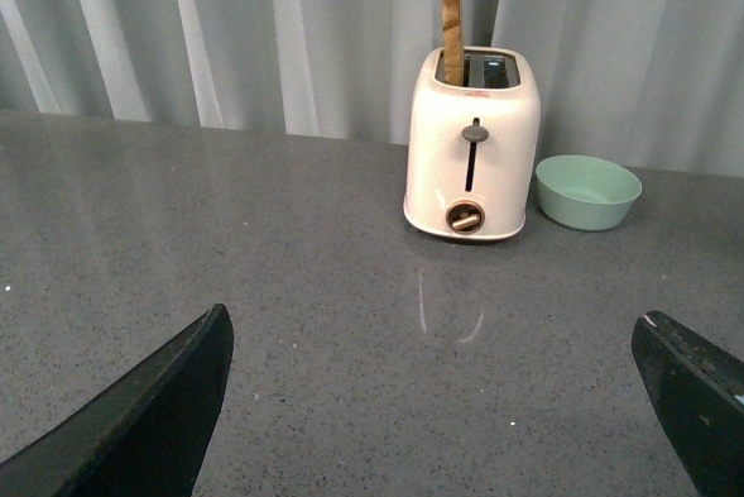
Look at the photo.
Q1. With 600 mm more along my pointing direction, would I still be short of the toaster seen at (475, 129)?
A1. No

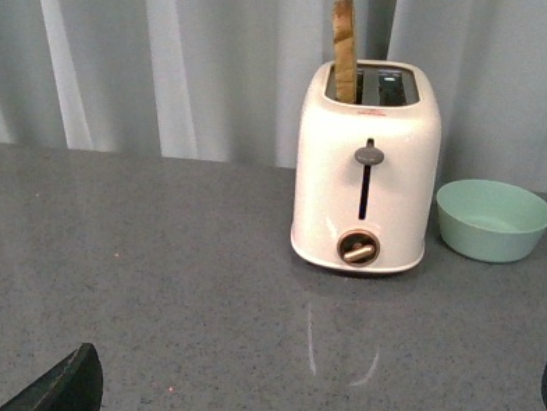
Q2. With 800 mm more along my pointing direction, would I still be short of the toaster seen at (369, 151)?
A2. No

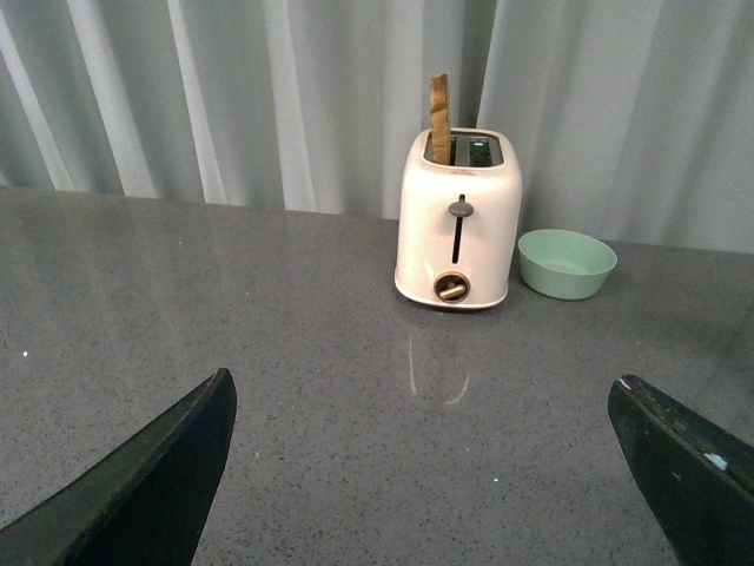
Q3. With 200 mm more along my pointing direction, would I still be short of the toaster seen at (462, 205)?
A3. Yes

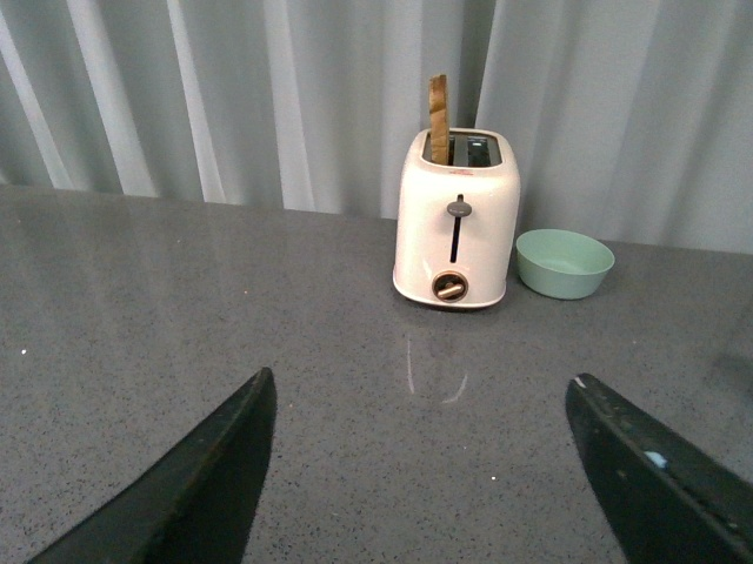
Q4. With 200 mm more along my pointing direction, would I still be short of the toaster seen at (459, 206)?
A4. Yes

